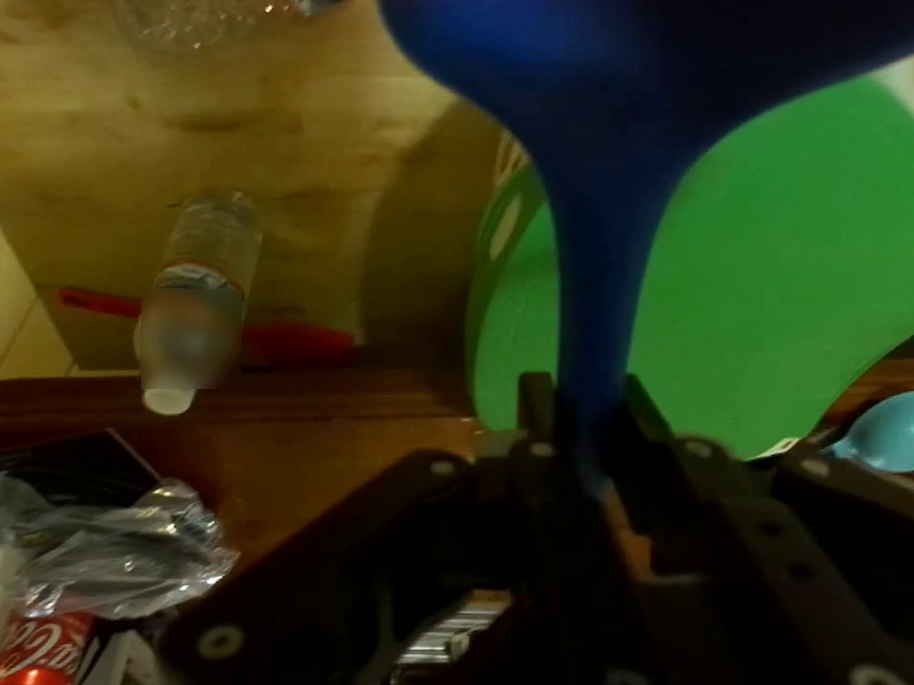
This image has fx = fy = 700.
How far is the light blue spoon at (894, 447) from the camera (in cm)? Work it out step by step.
Real size ≈ 5.9 cm
Edges: (871, 407), (909, 472)
Size in the image = √((909 - 871)² + (472 - 407)²) = 75 px
Distance from the camera = focal length · real size / size in the image = 700 · 5.9 / 75 = 55.1 cm
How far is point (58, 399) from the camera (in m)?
0.516
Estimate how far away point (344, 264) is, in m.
0.607
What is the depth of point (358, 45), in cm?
47.2
